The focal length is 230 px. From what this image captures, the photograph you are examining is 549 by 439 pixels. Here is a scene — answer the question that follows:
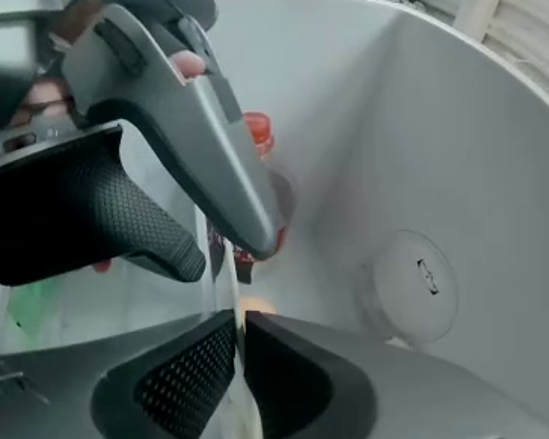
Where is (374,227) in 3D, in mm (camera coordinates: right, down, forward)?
(133, 11, 295)

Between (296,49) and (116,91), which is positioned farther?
(296,49)

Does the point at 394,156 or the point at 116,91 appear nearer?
the point at 116,91

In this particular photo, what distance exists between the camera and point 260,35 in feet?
0.55

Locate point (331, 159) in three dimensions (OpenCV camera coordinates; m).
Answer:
(0.087, -0.091, 0.338)

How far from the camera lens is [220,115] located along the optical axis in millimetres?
86

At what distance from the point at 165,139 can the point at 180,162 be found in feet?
0.04

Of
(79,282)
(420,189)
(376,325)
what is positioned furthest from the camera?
(79,282)

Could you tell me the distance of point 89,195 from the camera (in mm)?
91

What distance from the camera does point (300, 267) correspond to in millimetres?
449

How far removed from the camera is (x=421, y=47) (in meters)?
0.16

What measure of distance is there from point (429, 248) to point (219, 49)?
0.897 ft

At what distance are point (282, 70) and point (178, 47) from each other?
152mm

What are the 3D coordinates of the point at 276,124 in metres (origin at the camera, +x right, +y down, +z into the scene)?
(0.004, -0.113, 0.259)

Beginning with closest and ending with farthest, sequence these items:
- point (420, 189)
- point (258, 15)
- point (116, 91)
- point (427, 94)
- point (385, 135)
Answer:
1. point (116, 91)
2. point (258, 15)
3. point (427, 94)
4. point (420, 189)
5. point (385, 135)

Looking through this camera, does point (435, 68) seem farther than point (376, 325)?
No

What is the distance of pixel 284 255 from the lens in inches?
18.09

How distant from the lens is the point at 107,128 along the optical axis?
0.10 meters

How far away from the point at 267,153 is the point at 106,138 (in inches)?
5.19

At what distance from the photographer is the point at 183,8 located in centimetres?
8.1

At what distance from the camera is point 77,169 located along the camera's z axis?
0.09 metres

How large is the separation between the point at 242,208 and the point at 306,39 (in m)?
0.19

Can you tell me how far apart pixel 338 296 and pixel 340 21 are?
1.287 feet
